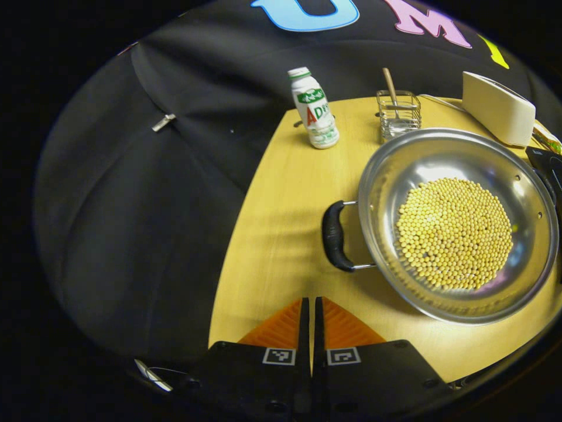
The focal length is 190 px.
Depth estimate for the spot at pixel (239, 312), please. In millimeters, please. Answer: 219 mm
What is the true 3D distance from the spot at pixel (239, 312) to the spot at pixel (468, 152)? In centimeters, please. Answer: 42.3 cm
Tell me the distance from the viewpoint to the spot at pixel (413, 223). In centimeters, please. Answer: 19.4 cm
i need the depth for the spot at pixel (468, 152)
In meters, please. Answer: 0.159 m
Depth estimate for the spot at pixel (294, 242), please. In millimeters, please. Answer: 255 mm
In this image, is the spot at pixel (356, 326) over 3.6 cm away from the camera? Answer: yes
